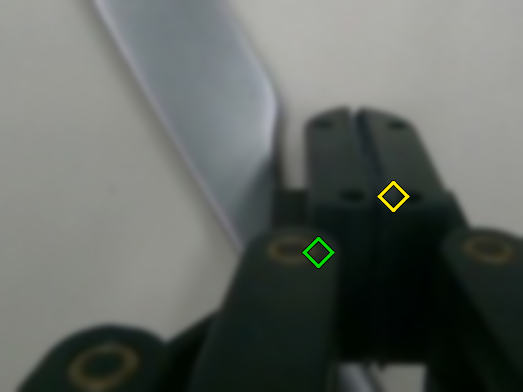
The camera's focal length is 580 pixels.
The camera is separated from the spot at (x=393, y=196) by 7.8 centimeters.
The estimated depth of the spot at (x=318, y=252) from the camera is 7.2 centimeters.
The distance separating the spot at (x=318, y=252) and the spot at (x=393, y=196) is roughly 1.4 centimeters.
